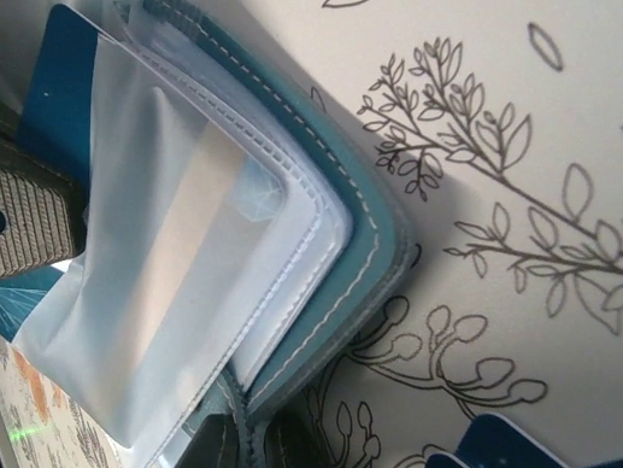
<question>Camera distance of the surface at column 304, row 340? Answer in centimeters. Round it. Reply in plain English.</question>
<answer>In camera coordinates, the surface at column 304, row 340 has a depth of 8 centimeters.</answer>
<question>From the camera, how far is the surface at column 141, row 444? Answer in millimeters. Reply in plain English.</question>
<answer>In camera coordinates, the surface at column 141, row 444 has a depth of 112 millimeters.</answer>
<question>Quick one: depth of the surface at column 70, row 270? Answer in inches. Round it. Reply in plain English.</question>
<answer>From the viewpoint of this photo, the surface at column 70, row 270 is 4 inches away.</answer>
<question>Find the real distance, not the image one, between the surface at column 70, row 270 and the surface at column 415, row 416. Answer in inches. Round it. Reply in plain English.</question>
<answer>The vector from the surface at column 70, row 270 to the surface at column 415, row 416 has a length of 3 inches.</answer>
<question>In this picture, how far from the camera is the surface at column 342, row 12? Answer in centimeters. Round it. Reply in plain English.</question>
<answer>The range from the camera to the surface at column 342, row 12 is 7 centimeters.</answer>
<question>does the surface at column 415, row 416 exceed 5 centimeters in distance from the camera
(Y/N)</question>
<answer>Y</answer>
